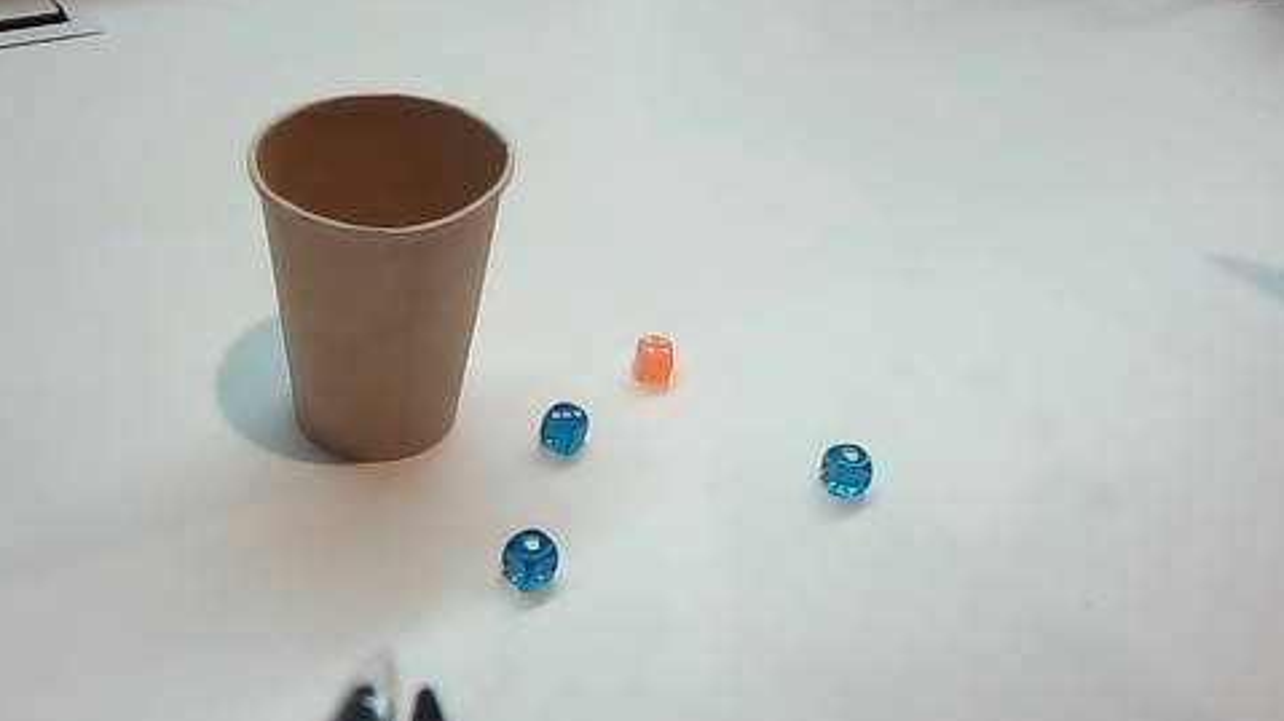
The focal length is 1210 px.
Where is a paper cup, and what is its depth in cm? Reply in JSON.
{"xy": [379, 269], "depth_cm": 31.6}
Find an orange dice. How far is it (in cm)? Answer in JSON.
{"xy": [650, 360], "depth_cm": 41.0}
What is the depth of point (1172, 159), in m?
0.580
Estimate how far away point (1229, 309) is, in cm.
47.7
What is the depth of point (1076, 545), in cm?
36.6
